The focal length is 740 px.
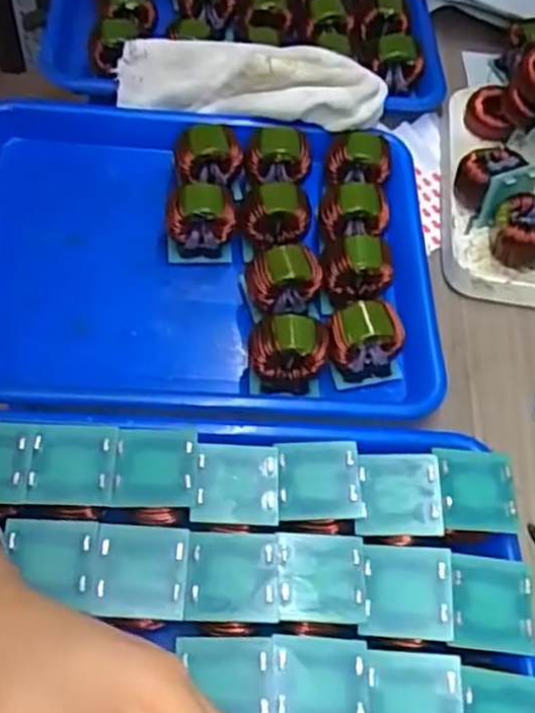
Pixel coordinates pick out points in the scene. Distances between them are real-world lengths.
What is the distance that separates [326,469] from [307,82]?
30.6 cm

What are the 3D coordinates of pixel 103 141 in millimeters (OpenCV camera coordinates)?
(-129, -170, 577)

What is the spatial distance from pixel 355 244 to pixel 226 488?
7.45 inches

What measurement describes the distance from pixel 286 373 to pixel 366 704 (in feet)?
0.63

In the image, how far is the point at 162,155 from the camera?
0.58m

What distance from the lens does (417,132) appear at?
2.073 feet

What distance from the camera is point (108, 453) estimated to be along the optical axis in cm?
40.1

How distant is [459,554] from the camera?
1.296ft

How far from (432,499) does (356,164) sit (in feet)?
0.85

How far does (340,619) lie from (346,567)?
26 millimetres

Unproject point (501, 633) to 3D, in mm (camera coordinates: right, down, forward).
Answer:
(118, 140, 385)

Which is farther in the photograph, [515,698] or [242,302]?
[242,302]

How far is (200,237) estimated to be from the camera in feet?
1.71

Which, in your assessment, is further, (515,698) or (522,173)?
(522,173)

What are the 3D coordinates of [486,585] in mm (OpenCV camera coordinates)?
(113, 118, 392)

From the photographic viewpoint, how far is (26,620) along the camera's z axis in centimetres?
22.2

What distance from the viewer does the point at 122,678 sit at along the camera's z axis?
20.5cm

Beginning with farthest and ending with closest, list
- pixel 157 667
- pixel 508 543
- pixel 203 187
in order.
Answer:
pixel 203 187
pixel 508 543
pixel 157 667

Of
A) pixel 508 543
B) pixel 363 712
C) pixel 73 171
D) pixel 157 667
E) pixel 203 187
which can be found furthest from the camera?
pixel 73 171

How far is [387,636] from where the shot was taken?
37.8 centimetres

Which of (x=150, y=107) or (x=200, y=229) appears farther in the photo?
(x=150, y=107)

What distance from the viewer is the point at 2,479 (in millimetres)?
390

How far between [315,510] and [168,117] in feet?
1.09
